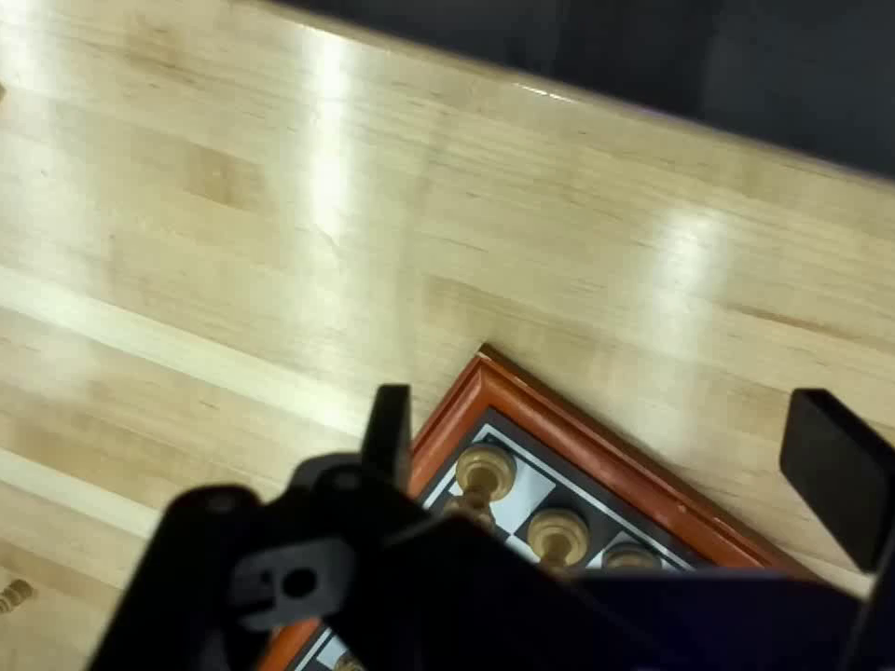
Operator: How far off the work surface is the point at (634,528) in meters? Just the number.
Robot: 0.020
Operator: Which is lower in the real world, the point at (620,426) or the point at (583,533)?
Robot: point at (620,426)
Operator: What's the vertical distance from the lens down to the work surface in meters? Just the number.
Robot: 0.310
